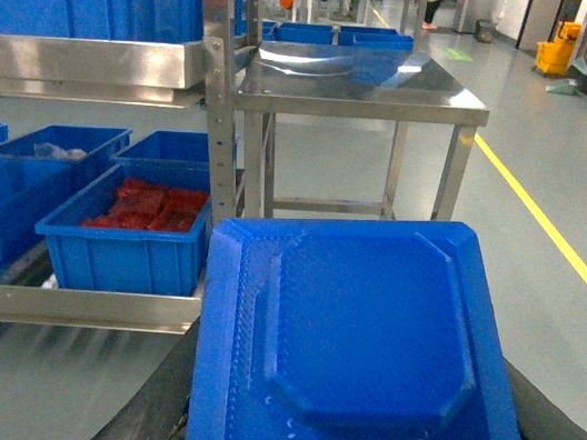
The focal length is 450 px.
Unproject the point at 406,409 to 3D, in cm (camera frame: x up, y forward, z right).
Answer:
(-2.6, 6.0, 1.5)

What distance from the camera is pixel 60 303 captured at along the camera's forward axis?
1.024 metres

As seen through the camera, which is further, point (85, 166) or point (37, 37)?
point (85, 166)

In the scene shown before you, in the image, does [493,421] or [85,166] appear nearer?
[493,421]

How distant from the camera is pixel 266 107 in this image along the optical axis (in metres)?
0.966

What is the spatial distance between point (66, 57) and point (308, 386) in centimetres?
80.5

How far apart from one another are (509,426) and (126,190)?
54.79 inches

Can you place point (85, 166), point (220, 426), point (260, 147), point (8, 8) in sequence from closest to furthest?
point (220, 426) < point (8, 8) < point (260, 147) < point (85, 166)

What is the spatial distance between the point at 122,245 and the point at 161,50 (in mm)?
454

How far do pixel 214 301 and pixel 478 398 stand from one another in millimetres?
40

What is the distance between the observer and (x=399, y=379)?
62 millimetres

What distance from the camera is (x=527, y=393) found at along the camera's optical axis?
7.1cm

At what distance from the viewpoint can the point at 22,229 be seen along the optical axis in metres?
1.154

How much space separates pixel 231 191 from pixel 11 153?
99.4 cm

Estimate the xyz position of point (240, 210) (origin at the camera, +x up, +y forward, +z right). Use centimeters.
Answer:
(2.4, 113.2, -13.3)

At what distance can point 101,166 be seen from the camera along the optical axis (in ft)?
5.124

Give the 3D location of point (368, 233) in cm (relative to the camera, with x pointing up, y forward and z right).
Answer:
(-0.2, 7.0, 1.2)

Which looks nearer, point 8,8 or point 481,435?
point 481,435

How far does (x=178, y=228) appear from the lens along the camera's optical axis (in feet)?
3.946

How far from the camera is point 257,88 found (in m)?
0.996

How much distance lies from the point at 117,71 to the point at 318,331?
771 mm

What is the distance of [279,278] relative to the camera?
0.218ft

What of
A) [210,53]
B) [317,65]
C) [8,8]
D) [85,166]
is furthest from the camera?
[85,166]
